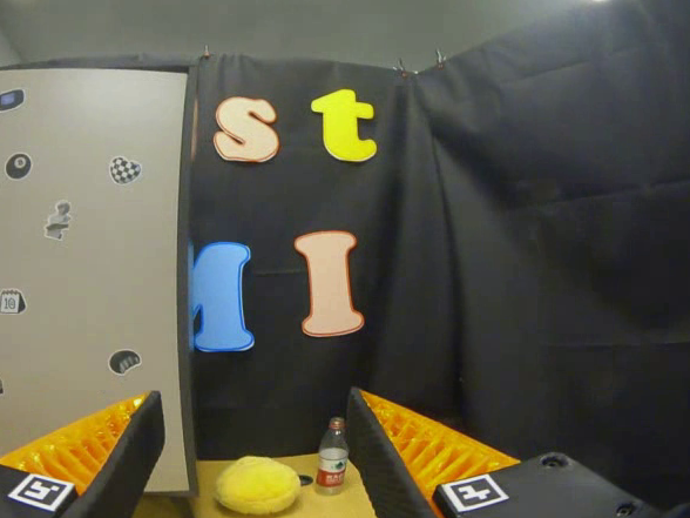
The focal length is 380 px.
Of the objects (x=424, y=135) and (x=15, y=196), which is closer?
(x=15, y=196)

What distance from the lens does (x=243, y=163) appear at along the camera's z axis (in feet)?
2.886

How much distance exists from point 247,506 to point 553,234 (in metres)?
0.879

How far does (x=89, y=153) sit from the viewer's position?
0.421 m

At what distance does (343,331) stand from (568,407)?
0.614m

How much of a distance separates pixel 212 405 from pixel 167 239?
568mm

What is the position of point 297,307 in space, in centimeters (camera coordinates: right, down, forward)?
(-11.0, 13.2, 90.3)

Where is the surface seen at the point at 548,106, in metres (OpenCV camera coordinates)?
(0.517, -0.404, 0.771)

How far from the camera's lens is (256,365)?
858 mm

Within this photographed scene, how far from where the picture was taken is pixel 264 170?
0.898 meters

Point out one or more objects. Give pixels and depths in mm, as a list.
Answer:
- fluffy yellow shoe (257,485): 532 mm
- tall grey shoe cabinet (67,277): 406 mm
- red label (331,478): 616 mm

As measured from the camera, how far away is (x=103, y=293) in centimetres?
42.2

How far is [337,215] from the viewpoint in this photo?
953 millimetres

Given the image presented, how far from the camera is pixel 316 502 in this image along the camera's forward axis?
1.943 ft

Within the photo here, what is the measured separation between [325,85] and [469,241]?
0.622m

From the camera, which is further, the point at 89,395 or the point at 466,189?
the point at 466,189

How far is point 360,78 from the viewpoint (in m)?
1.018

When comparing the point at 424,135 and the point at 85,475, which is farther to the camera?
the point at 424,135
